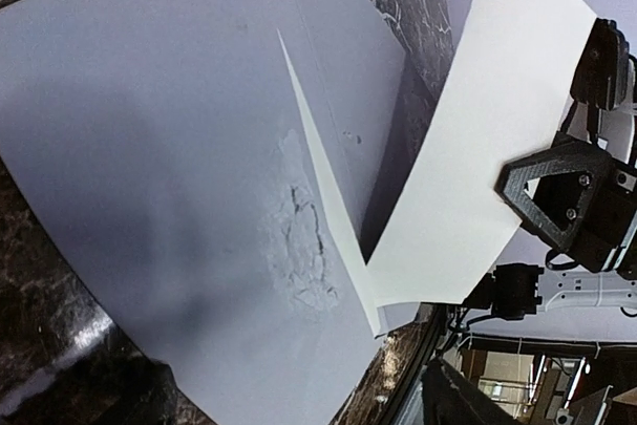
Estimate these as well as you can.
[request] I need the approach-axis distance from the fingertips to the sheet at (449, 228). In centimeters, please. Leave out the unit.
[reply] 8.3
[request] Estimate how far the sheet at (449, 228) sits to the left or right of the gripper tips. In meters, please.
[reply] right 0.075
